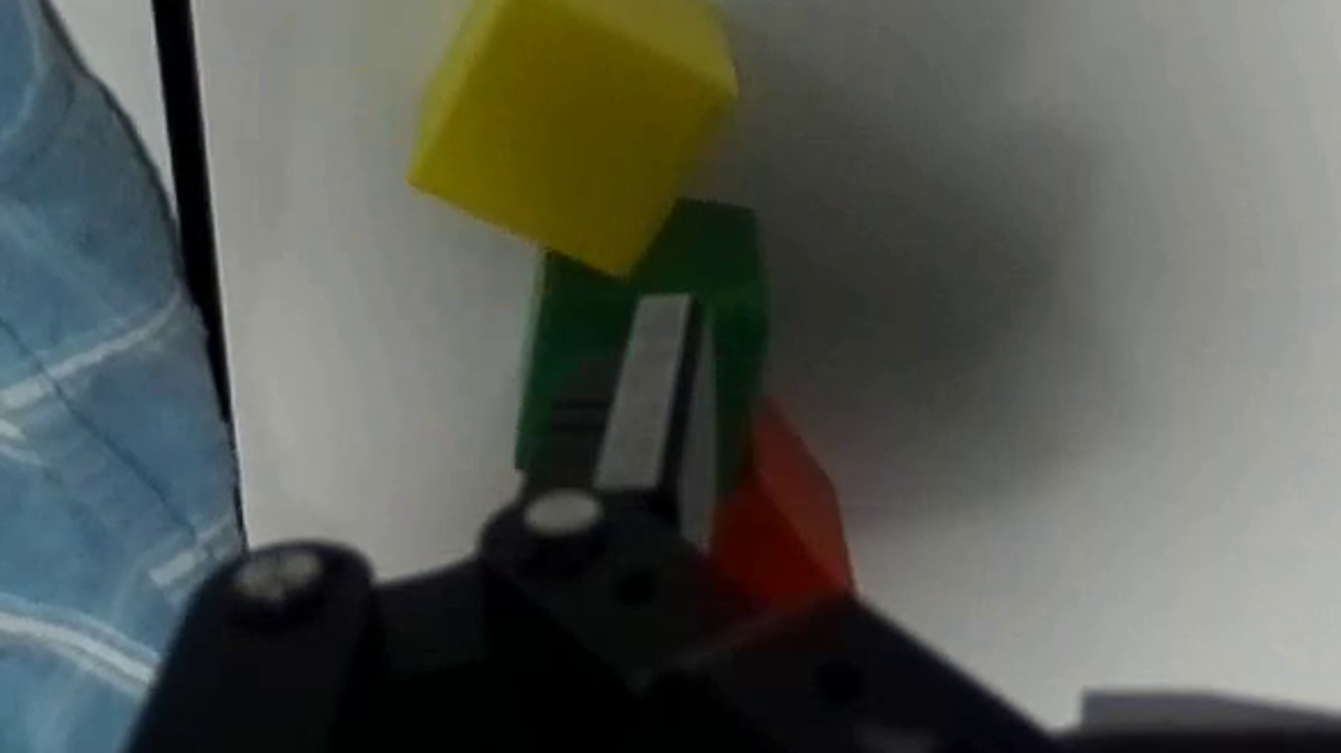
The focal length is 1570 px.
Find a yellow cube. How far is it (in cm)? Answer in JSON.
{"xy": [584, 85], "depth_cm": 30.6}
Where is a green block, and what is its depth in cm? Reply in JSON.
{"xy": [708, 252], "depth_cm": 36.1}
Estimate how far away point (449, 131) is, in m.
0.306
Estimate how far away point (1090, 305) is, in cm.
40.4
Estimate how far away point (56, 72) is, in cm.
32.4
